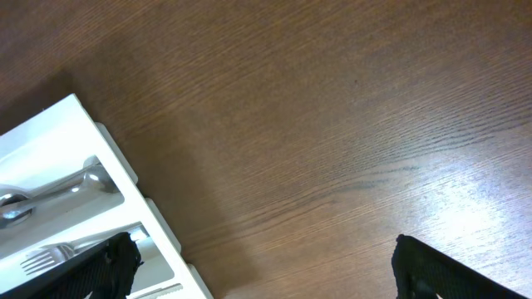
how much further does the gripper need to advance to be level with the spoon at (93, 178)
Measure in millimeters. 222 millimeters.
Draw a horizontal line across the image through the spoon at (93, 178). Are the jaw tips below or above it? Below.
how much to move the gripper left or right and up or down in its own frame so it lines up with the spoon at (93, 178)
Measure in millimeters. Left 220 millimeters, then down 107 millimeters.
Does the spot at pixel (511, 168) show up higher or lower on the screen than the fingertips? Higher.
